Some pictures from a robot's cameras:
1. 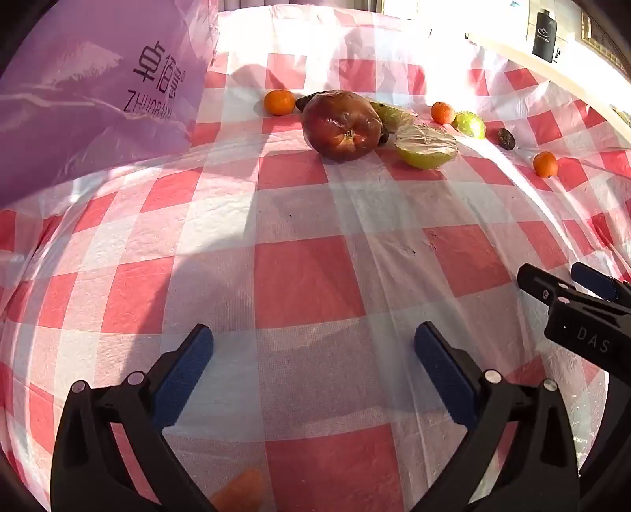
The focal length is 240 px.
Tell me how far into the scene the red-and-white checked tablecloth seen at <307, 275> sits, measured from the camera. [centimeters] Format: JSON {"value_cm": 13.5}
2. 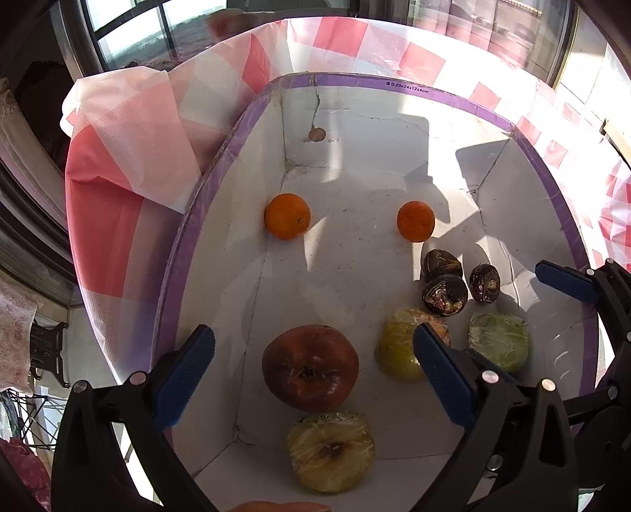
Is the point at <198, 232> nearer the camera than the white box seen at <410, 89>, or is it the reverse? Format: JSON {"value": "point at <198, 232>"}
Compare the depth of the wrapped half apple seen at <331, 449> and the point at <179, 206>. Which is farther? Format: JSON {"value": "wrapped half apple seen at <331, 449>"}
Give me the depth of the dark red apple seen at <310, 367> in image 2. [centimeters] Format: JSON {"value_cm": 13.5}
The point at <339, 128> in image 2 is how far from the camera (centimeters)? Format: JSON {"value_cm": 22.1}
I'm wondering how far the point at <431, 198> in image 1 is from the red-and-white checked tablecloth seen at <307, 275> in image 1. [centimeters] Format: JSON {"value_cm": 12.1}
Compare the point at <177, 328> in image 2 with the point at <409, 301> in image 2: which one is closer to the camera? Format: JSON {"value": "point at <177, 328> in image 2"}
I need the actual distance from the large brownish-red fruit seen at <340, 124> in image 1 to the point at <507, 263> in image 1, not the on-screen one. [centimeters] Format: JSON {"value_cm": 16.3}
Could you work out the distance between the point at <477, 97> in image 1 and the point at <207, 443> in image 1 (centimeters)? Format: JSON {"value_cm": 52.8}
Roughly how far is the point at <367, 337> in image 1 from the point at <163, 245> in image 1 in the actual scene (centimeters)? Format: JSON {"value_cm": 14.7}
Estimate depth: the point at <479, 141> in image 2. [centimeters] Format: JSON {"value_cm": 19.1}
